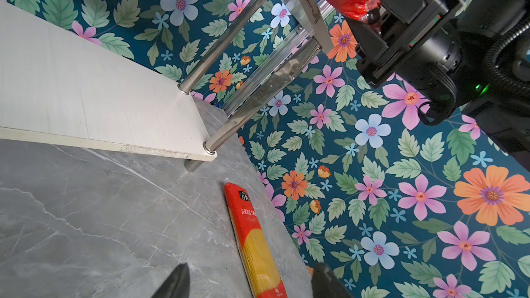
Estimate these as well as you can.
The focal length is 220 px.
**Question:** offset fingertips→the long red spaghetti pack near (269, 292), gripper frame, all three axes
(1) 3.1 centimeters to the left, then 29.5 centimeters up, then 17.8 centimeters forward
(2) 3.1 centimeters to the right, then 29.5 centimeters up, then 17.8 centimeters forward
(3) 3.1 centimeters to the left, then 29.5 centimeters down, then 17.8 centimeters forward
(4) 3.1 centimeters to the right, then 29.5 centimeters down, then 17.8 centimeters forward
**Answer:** 4

